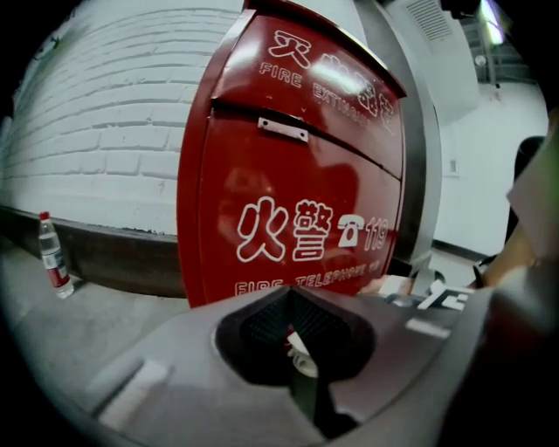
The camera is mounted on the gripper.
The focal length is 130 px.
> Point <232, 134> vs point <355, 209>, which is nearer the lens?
point <232, 134>
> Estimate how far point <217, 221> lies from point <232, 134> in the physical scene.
roughly 2.7 in
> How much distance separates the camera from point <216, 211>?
roughly 3.7 in
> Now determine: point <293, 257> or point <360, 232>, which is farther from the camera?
point <360, 232>
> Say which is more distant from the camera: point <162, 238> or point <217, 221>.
point <162, 238>
